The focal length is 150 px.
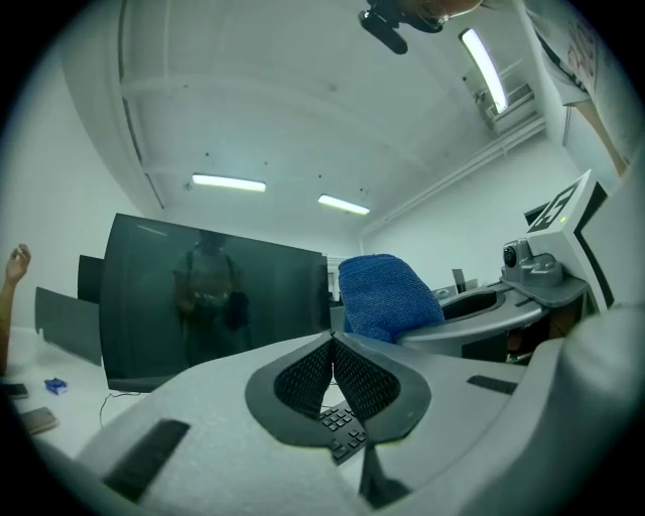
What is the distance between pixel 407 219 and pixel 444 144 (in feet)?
5.651

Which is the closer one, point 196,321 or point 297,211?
point 196,321

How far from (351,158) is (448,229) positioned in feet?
7.408

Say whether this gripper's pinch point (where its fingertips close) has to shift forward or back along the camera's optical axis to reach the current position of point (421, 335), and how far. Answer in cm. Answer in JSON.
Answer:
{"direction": "back", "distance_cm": 2.3}

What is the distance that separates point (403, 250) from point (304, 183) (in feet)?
8.476

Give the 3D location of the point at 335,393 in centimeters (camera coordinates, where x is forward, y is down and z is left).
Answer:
(36.1, 39.8, -2.4)

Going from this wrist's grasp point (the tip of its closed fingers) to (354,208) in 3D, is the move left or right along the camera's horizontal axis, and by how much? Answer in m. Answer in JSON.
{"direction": "right", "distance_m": 0.542}

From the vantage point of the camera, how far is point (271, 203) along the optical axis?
3212 millimetres

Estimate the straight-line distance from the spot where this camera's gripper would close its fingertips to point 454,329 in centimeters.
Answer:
8.2

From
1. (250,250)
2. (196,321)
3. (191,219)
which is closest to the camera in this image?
(196,321)

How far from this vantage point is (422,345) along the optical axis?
0.082m

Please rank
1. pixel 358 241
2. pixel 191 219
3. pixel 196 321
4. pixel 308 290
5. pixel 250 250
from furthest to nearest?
pixel 358 241
pixel 191 219
pixel 308 290
pixel 250 250
pixel 196 321

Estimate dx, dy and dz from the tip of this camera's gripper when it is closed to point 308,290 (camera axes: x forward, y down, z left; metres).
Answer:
(0.358, 0.049, 0.063)

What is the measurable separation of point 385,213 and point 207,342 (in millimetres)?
4052

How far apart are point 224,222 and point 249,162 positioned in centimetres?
142.5

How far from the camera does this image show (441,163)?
235.9cm

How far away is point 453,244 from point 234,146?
414.8 cm

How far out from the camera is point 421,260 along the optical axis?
9.492 feet

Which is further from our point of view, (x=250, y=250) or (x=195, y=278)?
(x=250, y=250)

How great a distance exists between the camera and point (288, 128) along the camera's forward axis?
1.816 m

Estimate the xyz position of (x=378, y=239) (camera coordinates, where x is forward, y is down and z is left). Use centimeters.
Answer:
(384.2, -48.8, -134.3)

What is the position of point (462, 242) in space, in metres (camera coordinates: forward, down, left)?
(2.239, -0.286, -2.456)

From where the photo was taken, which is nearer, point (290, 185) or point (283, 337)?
point (283, 337)

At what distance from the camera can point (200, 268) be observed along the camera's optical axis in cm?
28.1

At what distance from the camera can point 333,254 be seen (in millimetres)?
3855

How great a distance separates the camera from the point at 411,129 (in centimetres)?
182.8

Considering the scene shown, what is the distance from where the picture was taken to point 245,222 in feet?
10.268
